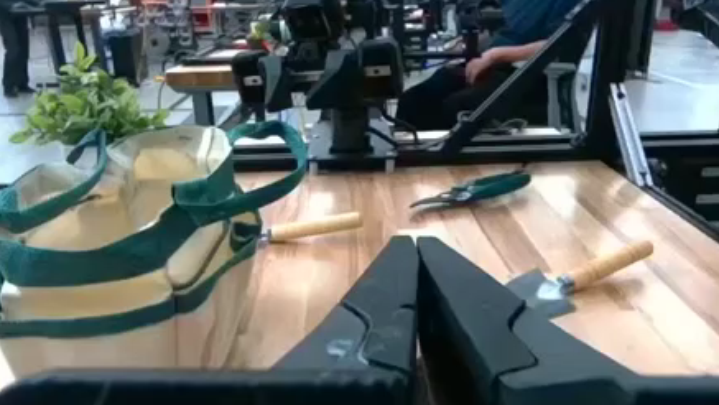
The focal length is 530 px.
Query: What depth does the camera see the surface at [481, 241] at (metres)? Leave out the unit.
Result: 0.575
Query: How far from the camera would you say the surface at [247, 359] is (metres)? Leave out the unit.
Result: 0.409
Query: Estimate the distance that separates the surface at [351, 331] and the surface at [589, 244]. Answer in metres. Leave out the unit.
Result: 0.552
Query: What's the distance to the surface at [68, 397] from the camera position (metres)? Leave out the unit.
Result: 0.036
Query: what depth is the surface at [351, 331] at
Answer in metres. Leave out the unit.
Result: 0.068
Query: Measure the surface at [247, 359] to the surface at [264, 96], straight line. Answer in metres. Leave out the unit.
Result: 0.309
